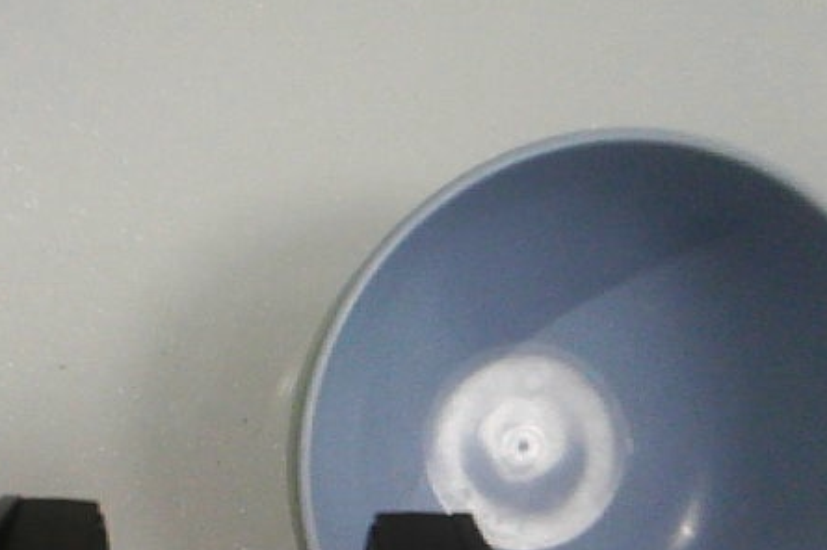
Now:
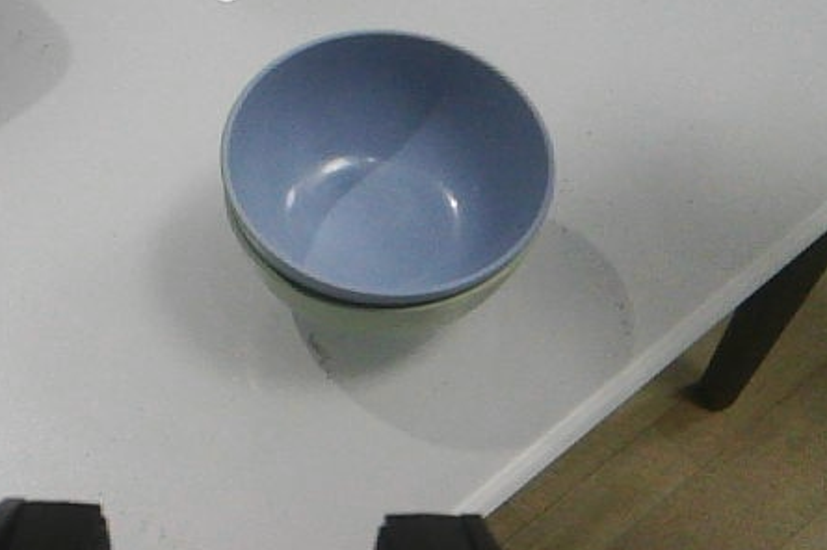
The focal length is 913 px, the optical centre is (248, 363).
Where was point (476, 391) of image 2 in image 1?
out of view
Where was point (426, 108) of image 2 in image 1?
[678, 258]
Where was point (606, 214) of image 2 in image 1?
out of view
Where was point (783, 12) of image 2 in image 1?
out of view
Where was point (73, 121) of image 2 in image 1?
out of view
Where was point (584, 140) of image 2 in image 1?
out of view
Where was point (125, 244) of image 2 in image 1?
[79, 401]
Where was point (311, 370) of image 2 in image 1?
out of view
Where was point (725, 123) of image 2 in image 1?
out of view
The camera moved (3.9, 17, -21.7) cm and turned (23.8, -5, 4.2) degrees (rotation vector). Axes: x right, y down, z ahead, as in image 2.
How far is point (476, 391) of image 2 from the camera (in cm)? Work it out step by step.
Same point in image 1: out of view, so can't triangulate
Depth by eye ≈ 39.0 cm
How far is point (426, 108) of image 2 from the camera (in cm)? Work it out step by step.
Same point in image 1: (678, 258)
Lens distortion: small
With the camera's turn undone = (678, 258) rotated by (-23.8, 5, -4.2) degrees = (802, 612)
Disparity in y = 612 - 108 = 504 px
Pixels from centre = 612 - 363 = 249 px
Depth = (focal length · move down - pixels from centre · move ahead) / disparity = (913 · 17 - 249 · (-21.7)) / 504 = (15521 - (-5403.3)) / 504 = 20924.3 / 504 = 41.5 cm
